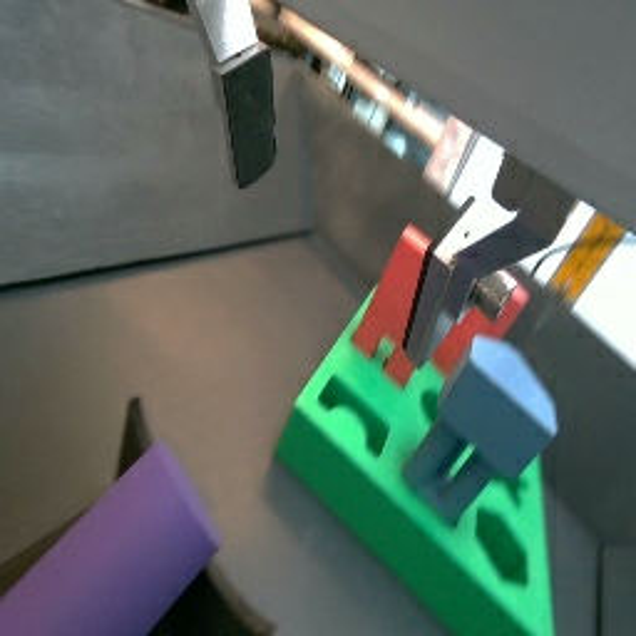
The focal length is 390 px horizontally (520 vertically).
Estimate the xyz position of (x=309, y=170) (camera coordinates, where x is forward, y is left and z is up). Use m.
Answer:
(0.631, 0.003, 0.181)

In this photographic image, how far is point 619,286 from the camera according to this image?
2.073 feet

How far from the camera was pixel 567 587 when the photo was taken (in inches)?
15.52

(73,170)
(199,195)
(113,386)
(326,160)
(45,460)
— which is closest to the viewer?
(45,460)

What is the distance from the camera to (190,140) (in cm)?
45.5

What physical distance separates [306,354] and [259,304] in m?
0.072

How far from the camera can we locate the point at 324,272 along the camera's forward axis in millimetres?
570

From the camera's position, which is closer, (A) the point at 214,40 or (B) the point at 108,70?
(A) the point at 214,40

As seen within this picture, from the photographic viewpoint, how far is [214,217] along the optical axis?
1.556ft

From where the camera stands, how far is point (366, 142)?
22.93 inches

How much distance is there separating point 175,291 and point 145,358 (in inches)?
3.25

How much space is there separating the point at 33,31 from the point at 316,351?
0.350m

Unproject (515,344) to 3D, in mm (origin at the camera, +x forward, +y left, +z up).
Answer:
(493, -262, -25)

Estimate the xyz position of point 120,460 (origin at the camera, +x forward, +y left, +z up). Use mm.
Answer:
(236, 116, -66)

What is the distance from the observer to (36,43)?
0.338 meters

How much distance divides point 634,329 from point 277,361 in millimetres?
589

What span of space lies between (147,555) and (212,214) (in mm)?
360

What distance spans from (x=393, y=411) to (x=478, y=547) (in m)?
0.106

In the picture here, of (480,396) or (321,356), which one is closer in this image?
(480,396)

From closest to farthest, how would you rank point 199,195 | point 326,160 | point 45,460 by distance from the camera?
1. point 45,460
2. point 199,195
3. point 326,160

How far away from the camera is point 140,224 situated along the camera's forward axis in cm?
39.9

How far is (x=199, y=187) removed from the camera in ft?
1.510
